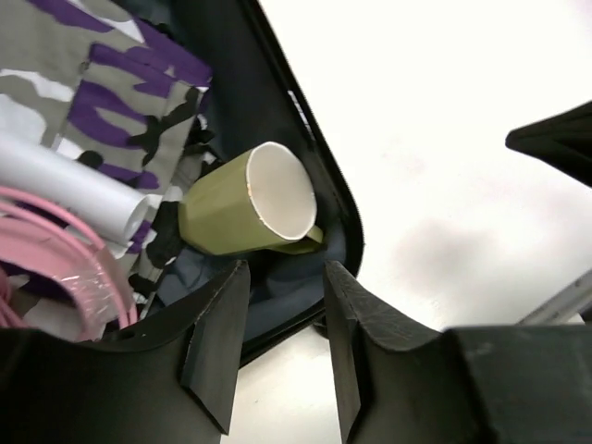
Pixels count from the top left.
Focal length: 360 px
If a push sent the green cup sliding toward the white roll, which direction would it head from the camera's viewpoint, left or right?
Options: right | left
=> left
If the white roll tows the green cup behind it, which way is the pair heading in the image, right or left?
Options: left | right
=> left
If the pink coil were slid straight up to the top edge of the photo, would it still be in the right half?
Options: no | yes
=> no
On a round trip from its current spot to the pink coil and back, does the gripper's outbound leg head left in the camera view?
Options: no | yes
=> yes
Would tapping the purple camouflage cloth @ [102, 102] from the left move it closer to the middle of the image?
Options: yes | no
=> yes
